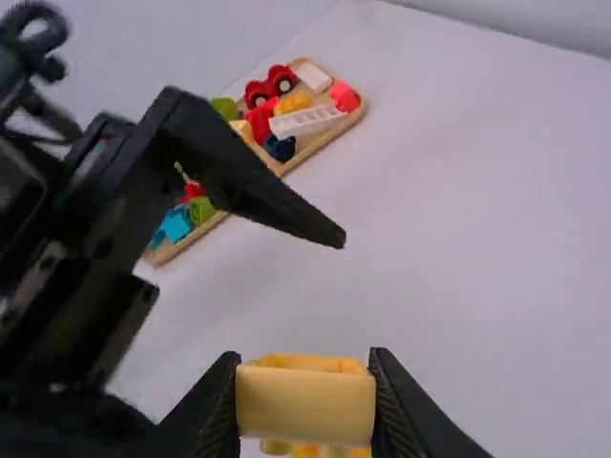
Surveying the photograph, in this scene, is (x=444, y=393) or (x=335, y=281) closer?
(x=444, y=393)

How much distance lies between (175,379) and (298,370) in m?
0.352

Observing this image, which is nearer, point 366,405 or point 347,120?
point 366,405

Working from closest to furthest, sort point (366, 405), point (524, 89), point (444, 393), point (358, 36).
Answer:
1. point (366, 405)
2. point (444, 393)
3. point (524, 89)
4. point (358, 36)

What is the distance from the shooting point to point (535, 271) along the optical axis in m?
0.277

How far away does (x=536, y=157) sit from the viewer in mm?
333

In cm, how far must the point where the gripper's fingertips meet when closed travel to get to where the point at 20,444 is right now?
8.6

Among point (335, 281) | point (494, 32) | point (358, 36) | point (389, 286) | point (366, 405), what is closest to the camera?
point (366, 405)

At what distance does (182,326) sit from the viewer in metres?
0.425

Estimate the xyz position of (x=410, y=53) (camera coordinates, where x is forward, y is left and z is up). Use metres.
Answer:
(0.529, -0.148, 0.255)

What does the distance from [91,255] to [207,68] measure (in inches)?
28.19

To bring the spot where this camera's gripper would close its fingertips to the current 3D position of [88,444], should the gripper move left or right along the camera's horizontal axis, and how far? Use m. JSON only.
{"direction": "left", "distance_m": 0.066}

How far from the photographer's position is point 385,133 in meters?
0.452

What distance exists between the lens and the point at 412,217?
36.0 centimetres

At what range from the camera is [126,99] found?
0.733 m

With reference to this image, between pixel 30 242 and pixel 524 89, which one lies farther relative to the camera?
pixel 524 89

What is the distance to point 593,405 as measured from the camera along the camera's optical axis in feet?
0.714

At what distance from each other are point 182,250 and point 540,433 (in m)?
0.437

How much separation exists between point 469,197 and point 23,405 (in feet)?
1.115

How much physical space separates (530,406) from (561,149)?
0.729 feet

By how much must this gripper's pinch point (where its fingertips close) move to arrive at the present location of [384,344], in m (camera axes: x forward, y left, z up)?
(0.205, -0.061, -0.055)

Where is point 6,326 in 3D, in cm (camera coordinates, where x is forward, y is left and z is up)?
(13.0, 10.6, -3.3)

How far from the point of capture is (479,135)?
0.380 metres

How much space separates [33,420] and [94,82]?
748 millimetres

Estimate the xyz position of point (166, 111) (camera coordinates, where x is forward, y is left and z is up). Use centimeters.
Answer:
(14.0, 5.3, 4.6)

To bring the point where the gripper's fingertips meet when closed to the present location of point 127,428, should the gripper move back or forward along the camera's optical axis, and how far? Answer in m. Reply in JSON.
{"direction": "forward", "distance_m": 0.045}

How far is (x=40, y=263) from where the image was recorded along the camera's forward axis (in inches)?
5.19
